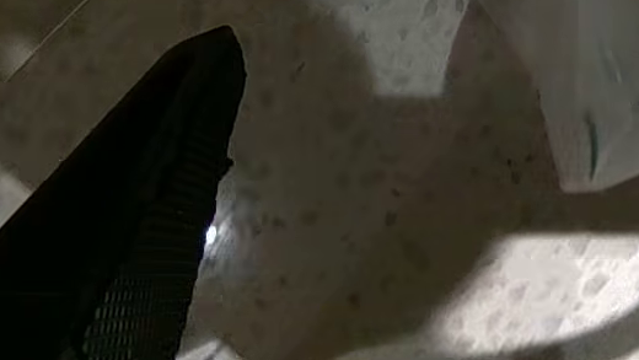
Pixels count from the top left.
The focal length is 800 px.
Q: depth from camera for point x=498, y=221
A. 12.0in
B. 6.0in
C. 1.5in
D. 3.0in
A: B.
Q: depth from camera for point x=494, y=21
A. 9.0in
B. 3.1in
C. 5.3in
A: C.
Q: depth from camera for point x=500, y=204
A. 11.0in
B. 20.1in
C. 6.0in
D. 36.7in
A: C.
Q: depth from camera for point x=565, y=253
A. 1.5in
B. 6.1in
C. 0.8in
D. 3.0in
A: B.
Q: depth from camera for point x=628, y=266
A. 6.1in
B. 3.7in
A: A.
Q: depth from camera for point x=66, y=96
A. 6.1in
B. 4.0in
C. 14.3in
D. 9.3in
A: A.
